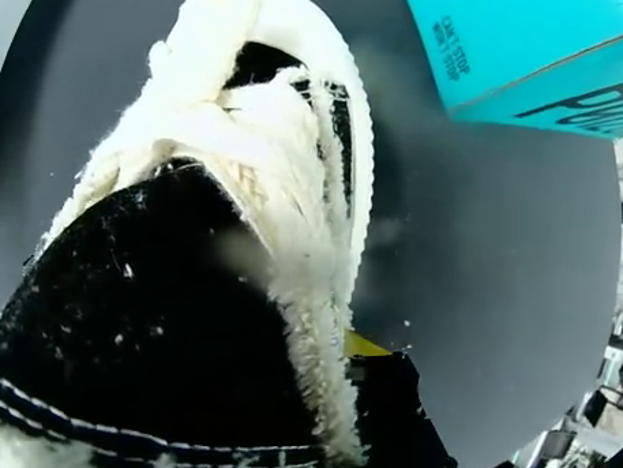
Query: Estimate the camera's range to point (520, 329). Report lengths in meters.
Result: 0.205
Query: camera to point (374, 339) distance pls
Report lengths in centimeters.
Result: 17.7
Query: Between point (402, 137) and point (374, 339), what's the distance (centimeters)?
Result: 13.3
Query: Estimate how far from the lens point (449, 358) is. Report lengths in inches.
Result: 7.5
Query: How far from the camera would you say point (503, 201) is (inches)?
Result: 7.6
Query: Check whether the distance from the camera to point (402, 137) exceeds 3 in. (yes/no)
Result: yes
